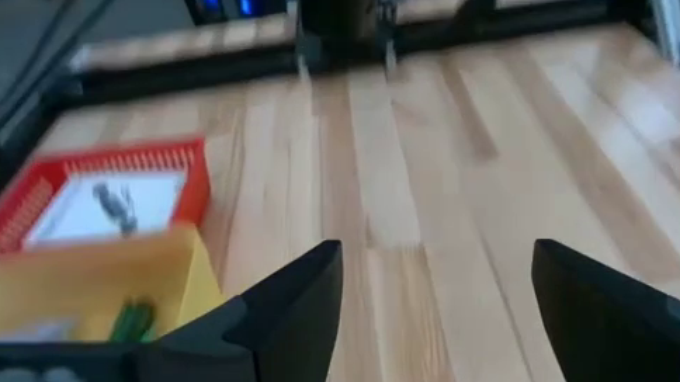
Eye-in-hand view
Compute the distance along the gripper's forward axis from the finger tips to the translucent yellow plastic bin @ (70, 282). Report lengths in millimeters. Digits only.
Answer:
177
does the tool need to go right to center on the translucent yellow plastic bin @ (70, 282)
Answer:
No
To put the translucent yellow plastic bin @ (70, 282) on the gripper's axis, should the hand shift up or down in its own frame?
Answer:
down
